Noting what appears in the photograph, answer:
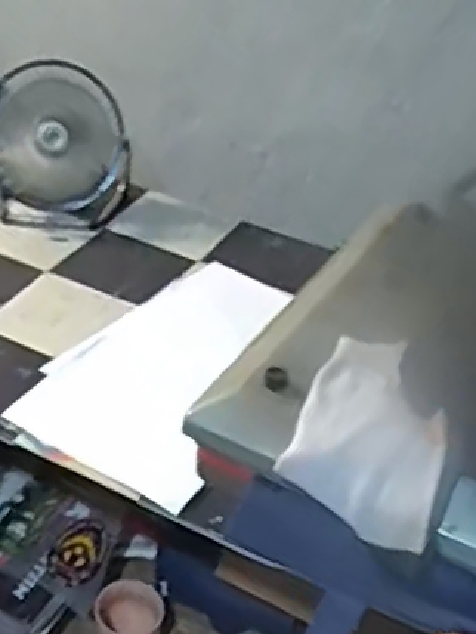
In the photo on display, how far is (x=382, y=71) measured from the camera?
117.2 centimetres

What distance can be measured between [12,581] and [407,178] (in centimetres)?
76.9

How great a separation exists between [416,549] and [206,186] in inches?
33.47

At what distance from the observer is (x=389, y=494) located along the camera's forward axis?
53.8 cm

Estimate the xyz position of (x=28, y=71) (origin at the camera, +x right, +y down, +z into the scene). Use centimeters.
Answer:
(-26.9, -31.2, 113.6)

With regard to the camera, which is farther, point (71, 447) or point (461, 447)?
point (71, 447)

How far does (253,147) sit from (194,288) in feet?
0.994

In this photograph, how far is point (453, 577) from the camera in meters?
0.533

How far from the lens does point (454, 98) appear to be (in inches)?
46.38

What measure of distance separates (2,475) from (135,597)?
28.1 centimetres

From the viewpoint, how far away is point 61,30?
1363 millimetres

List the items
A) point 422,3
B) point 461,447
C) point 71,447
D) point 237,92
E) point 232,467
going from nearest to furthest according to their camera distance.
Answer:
point 461,447 → point 232,467 → point 71,447 → point 422,3 → point 237,92

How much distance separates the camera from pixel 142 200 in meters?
1.255

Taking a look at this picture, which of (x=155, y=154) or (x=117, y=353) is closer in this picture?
(x=117, y=353)

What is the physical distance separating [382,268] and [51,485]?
693 mm

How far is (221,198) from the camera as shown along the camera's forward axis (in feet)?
4.234

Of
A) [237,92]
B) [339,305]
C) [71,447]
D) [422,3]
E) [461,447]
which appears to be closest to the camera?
[461,447]

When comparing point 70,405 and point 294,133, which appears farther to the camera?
point 294,133

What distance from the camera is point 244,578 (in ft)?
3.899

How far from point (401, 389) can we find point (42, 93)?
2.437 ft

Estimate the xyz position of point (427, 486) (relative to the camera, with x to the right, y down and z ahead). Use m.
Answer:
(0.117, 0.106, 0.537)

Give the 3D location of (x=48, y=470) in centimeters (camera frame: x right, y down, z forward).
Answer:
(-27.9, 22.6, 123.8)

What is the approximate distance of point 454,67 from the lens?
3.798 ft
